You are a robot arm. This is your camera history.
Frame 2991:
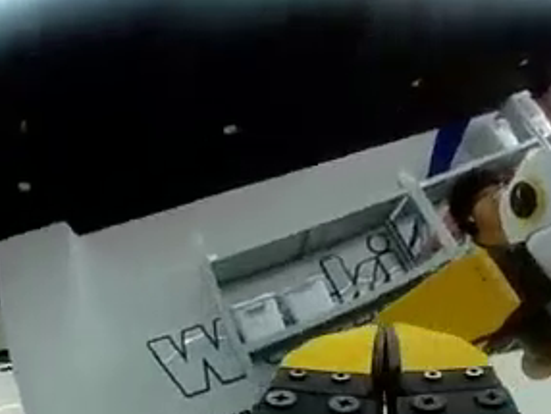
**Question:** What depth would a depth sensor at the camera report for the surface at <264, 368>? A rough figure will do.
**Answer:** 9 ft

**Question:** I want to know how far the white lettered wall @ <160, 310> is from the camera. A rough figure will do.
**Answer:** 10 ft

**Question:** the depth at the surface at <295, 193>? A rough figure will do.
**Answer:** 11 ft

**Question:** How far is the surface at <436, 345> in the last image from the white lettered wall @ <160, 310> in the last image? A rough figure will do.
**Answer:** 10 ft

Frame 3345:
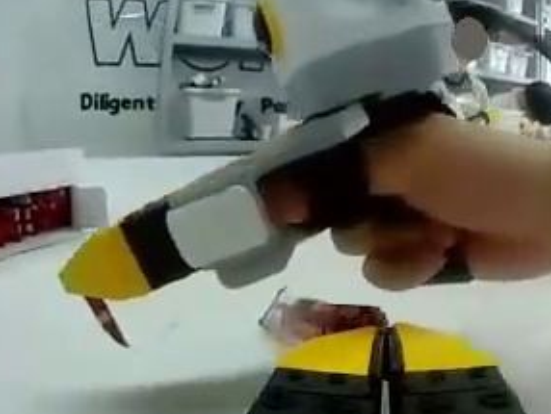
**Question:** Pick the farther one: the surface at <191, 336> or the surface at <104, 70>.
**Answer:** the surface at <104, 70>

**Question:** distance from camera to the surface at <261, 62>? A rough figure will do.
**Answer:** 9 ft

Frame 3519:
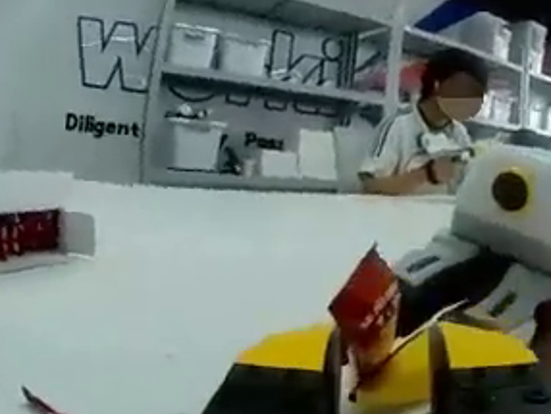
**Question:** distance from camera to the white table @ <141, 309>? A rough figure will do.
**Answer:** 1 ft

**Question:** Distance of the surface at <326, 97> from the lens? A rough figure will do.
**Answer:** 9 ft

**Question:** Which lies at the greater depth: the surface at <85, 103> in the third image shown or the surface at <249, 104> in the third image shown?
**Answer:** the surface at <249, 104> in the third image shown

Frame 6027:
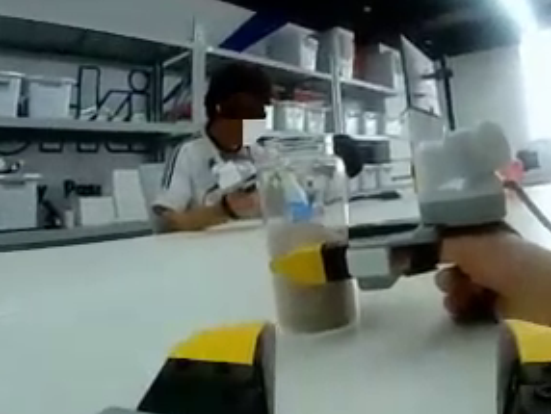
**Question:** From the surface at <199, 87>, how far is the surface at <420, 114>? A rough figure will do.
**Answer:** 5 ft

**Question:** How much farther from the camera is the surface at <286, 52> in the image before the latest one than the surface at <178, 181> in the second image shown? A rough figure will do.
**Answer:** 7 ft

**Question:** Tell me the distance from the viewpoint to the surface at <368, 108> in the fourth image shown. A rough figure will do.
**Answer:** 15 ft

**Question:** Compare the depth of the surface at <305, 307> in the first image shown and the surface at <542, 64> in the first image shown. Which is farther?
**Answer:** the surface at <542, 64> in the first image shown

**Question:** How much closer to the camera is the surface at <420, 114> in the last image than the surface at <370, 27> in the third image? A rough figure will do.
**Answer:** 3 ft

